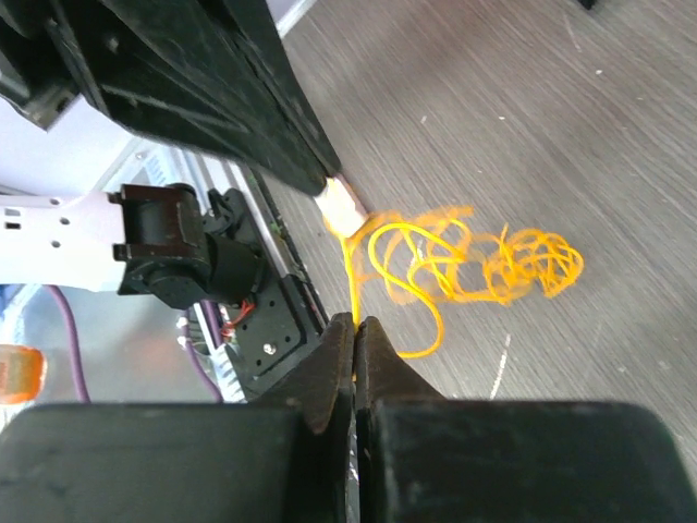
Measured from the camera, the closer of point x=69, y=120 and point x=564, y=207 is point x=564, y=207.
The camera sees point x=46, y=210 at a depth of 332 millimeters.
Seen from the camera, point x=344, y=116 lies further off than point x=515, y=319 by about 129 millimeters.
